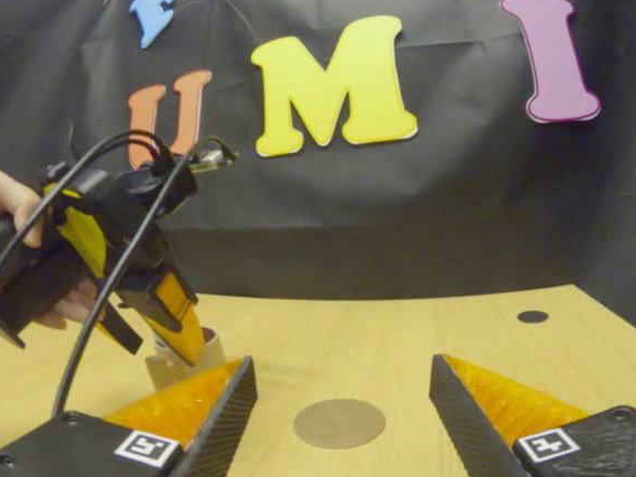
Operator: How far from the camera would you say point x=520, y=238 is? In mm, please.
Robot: Its depth is about 610 millimeters.
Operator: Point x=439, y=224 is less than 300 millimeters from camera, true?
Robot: no
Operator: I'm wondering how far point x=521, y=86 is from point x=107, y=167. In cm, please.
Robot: It's about 113.5 centimeters.
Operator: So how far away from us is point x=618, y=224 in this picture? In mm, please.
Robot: Roughly 501 millimeters.
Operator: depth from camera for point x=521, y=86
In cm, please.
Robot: I'd estimate 50.8 centimeters.
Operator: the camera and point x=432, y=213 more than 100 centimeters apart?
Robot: no
